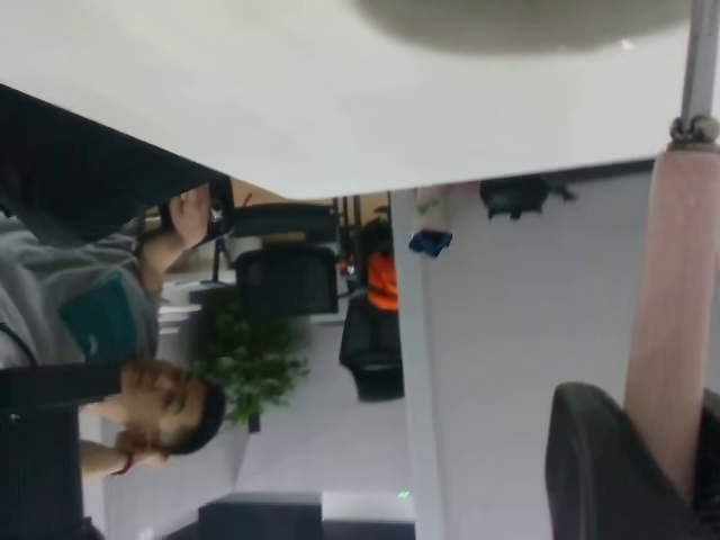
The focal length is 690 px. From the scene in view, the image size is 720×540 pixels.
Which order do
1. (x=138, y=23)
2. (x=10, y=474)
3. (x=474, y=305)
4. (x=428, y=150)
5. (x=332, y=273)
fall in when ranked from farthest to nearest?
(x=332, y=273)
(x=474, y=305)
(x=428, y=150)
(x=10, y=474)
(x=138, y=23)

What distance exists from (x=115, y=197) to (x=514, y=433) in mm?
957

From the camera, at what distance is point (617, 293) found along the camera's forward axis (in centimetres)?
139.9

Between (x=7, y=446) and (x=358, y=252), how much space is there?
263.2 centimetres

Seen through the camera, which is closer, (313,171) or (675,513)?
(675,513)

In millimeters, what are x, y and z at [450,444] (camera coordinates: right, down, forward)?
(185, 375, 1547)

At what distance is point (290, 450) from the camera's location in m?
4.602

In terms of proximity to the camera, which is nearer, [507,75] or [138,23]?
[138,23]

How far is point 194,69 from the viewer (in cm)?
35.9

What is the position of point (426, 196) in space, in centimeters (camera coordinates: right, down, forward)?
(12.5, -17.3, 145.2)

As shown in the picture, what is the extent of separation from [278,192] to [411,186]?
0.419 feet

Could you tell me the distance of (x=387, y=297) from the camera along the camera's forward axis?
313.8 centimetres

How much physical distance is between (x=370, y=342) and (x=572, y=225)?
1.869 metres

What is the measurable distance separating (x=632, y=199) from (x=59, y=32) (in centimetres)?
125.6

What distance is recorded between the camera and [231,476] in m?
4.808

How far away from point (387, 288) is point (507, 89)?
2703mm

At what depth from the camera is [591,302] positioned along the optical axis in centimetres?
141.8

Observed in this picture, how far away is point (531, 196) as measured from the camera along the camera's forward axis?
131.3 cm

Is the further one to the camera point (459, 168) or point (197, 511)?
point (197, 511)

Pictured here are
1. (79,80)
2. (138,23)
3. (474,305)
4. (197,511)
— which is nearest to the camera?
(138,23)

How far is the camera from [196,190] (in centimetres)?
138.6

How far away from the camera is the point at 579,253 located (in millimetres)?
1423

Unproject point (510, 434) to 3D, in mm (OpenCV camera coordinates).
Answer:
(307, 339, 1493)
